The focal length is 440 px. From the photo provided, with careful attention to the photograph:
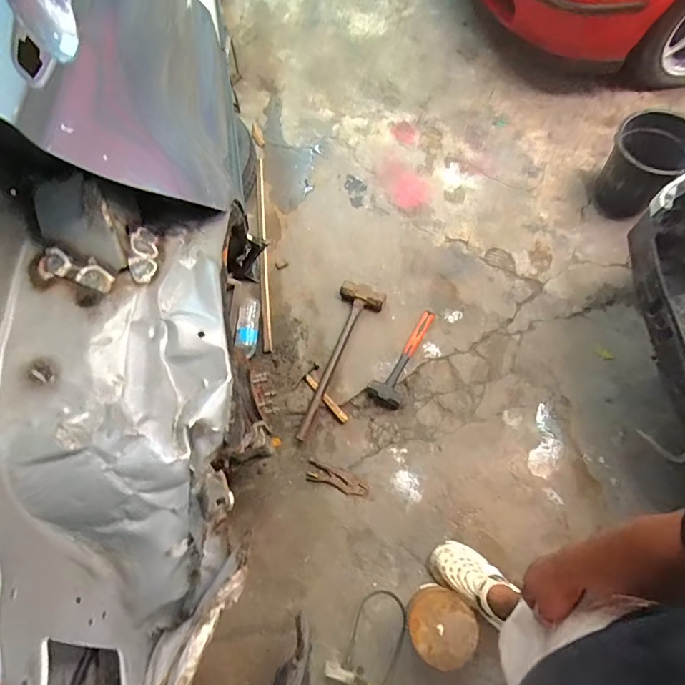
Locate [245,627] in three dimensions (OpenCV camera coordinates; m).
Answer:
(-0.270, 0.794, 1.222)

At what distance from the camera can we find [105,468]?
54.6 centimetres

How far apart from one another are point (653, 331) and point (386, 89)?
4.553 feet

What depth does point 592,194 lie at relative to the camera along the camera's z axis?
5.582 feet

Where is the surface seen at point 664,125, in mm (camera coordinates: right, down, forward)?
(1191, -803, 1621)

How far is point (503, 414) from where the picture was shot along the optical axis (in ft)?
4.764

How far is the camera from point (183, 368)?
2.094 ft

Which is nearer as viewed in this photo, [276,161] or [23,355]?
[23,355]

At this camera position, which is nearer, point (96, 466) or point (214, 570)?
point (96, 466)

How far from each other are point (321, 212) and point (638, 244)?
1.066 m

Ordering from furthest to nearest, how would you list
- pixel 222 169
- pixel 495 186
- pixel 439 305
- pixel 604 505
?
pixel 495 186
pixel 439 305
pixel 604 505
pixel 222 169

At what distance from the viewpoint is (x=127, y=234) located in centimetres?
61.7

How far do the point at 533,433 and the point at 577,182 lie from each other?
3.723 ft

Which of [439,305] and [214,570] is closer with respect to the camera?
[214,570]

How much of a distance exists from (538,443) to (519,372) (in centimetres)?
24.2

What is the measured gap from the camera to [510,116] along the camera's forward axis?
194.2cm

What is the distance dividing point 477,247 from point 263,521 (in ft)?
4.051

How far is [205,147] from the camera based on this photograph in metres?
0.941

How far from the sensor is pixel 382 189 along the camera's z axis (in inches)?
69.61

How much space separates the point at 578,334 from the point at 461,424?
0.551 meters

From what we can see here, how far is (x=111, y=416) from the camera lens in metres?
0.549

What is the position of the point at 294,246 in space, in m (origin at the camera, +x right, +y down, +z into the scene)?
(-0.183, -0.365, 1.665)

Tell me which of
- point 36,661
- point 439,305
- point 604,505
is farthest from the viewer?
point 439,305
